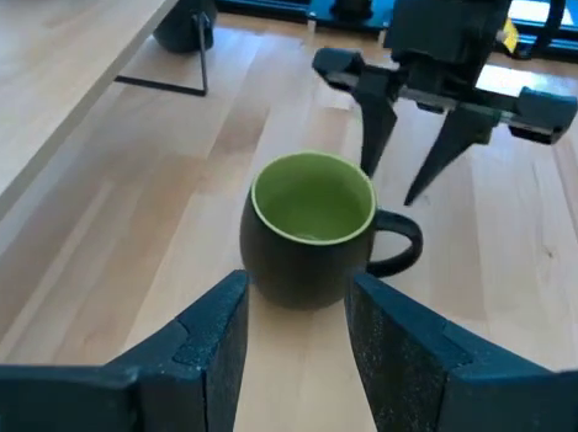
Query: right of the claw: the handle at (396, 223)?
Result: Yes
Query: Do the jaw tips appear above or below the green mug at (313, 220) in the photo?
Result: Below
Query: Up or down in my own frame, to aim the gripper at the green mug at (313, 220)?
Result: down
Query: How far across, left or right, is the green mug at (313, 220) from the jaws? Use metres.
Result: 0.034 right
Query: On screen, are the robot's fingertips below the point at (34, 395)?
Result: No
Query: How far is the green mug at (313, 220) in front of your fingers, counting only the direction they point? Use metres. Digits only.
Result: 0.206
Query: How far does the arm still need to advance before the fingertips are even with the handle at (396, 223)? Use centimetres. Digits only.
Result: 17.1
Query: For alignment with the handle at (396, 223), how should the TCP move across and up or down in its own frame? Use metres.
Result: 0.088 right, 0.048 down
